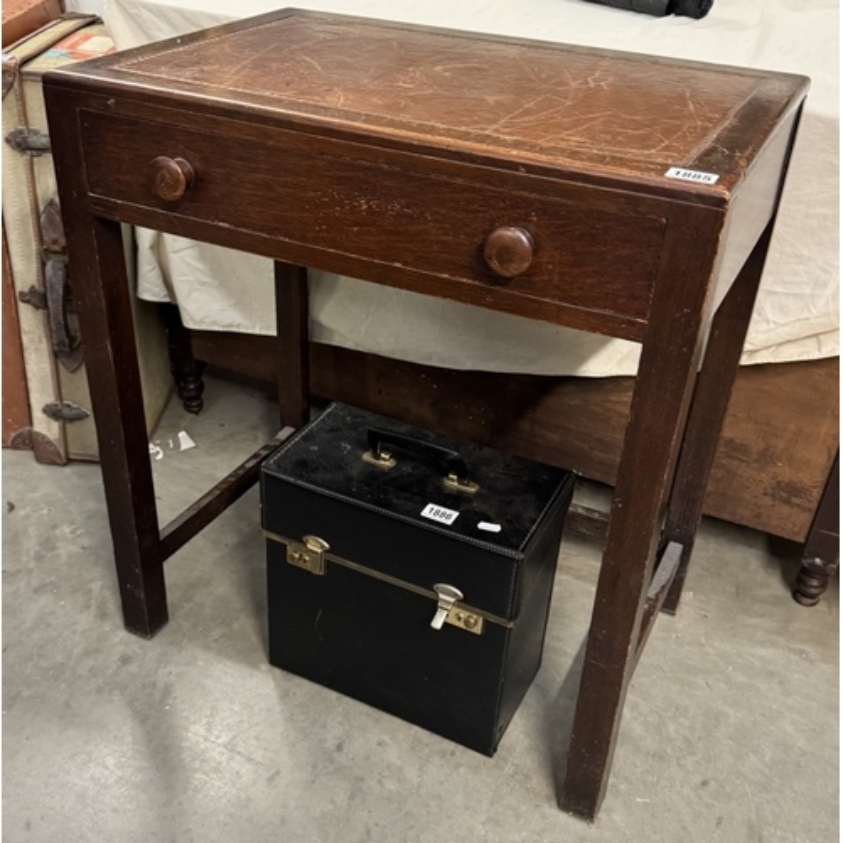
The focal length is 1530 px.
Please give distance of the black storage case at (x=410, y=570) from point (x=152, y=560). Reply in plain English.
Answer:
~0.37 meters
From this vantage point, how far off is the wooden writing desk at (x=451, y=226)? Reply in plain English.
Answer:
1.47 meters from the camera.
Tell me the distance between the camera and the metal latch on case at (x=454, y=611). Reply in plain English.
Answer:
The camera is 1.73 meters from the metal latch on case at (x=454, y=611).
How far away from the viewer does the square tapered desk leg at (x=641, y=503) sit? Reply in plain English.
Answer:
Around 1.51 meters.
Compute the depth of the black case lid at (x=420, y=477) in camera coordinates. Reply in plain English.
Answer:
1.77 meters or so.
What distance is the black storage case at (x=410, y=570) from the camera at? Reply in plain English.
Answer:
About 1.73 meters.
I'd like the distance from the camera to point (x=152, y=560). Reply in plain English.
Answer:
Looks like 1.92 meters.
